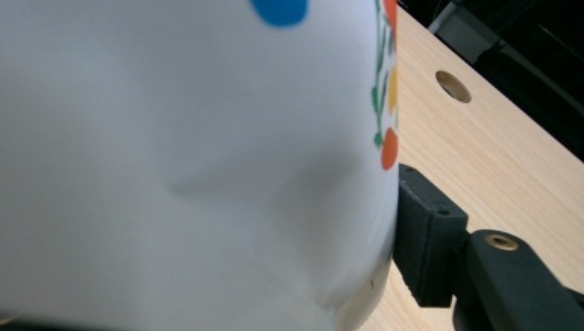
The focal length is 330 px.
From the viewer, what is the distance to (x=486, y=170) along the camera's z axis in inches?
11.99

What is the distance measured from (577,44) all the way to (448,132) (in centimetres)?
138.4

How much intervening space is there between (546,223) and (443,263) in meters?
0.296

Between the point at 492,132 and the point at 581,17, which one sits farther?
the point at 581,17

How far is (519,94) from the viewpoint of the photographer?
1026 millimetres

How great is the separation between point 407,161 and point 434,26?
1.542 meters

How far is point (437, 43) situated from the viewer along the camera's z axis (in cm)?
42.8

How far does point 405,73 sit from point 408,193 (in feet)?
0.958

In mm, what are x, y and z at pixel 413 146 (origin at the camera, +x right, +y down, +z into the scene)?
(101, -16, 277)

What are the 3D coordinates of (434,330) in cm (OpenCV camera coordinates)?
(8.0, 9.3, 18.7)

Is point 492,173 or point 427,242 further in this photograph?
point 492,173

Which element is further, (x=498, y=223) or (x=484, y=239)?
(x=498, y=223)

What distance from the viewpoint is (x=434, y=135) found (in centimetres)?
30.0

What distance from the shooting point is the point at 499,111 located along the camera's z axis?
0.390 m

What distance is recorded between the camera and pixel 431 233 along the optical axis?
0.242 feet

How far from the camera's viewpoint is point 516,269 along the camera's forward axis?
0.062 m

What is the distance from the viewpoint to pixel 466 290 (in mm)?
71
